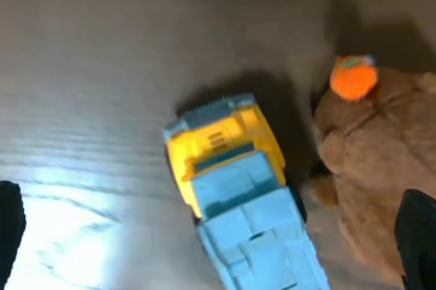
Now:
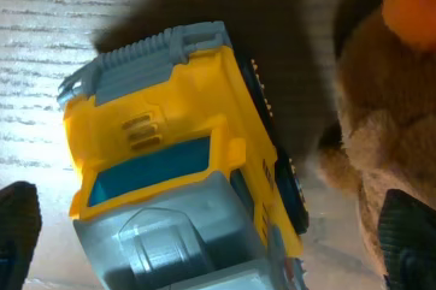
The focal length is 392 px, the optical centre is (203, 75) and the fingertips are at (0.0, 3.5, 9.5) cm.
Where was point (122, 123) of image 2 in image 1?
[208, 136]
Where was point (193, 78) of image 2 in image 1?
[242, 116]
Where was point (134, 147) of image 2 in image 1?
[214, 149]
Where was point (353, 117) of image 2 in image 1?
[323, 138]
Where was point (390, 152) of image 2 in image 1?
[342, 150]
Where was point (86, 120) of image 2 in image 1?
[186, 139]
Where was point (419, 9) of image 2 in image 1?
[345, 79]
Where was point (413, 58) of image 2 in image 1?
[346, 104]
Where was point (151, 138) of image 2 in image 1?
[222, 144]
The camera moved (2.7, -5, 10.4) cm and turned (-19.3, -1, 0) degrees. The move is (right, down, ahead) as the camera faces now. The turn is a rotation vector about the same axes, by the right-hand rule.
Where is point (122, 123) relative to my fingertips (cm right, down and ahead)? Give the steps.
In image 1: (208, 136)
Lens distortion: small
With the camera's turn undone = (208, 136) rotated by (19.3, 1, 0) degrees = (215, 3)
Disparity in y = 3 - 123 = -120 px
Pixels from centre = 3 - 75 = -72 px
Depth = (focal length * move down - pixels from centre * move ahead) / disparity = (392 * (-5) - (-72) * 10.4) / (-120) = (-1960 - (-748.8)) / (-120) = -1211.2 / (-120) = 10.1 cm
Right of the camera = (x - centre x) * depth / focal length = (122 - 203) * 10.1 / 392 = -2.1 cm
Down from the camera = (y - centre y) * depth / focal length = (123 - 75) * 10.1 / 392 = 1.2 cm
Offset = (right, down, depth) - fingertips = (-2.1, 1.2, 10.1) - (0.0, 3.5, 9.5) = (-2.1, -2.3, 0.6) cm
Between the fingers? maybe
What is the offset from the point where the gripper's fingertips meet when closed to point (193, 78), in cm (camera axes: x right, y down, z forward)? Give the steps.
In image 1: (242, 116)
Lens distortion: small
With the camera's turn undone = (242, 116) rotated by (19.3, 1, 0) degrees = (250, -18)
Disparity in y = -18 - 78 = -96 px
Pixels from centre = -18 - 75 = -93 px
Depth = (focal length * move down - pixels from centre * move ahead) / disparity = (392 * (-5) - (-93) * 10.4) / (-96) = (-1960 - (-967.2)) / (-96) = -992.8 / (-96) = 10.3 cm
Right of the camera = (x - centre x) * depth / focal length = (193 - 203) * 10.3 / 392 = -0.3 cm
Down from the camera = (y - centre y) * depth / focal length = (78 - 75) * 10.3 / 392 = 0.1 cm
Offset = (right, down, depth) - fingertips = (-0.3, 0.1, 10.3) - (0.0, 3.5, 9.5) = (-0.3, -3.4, 0.8) cm
Between the fingers? no
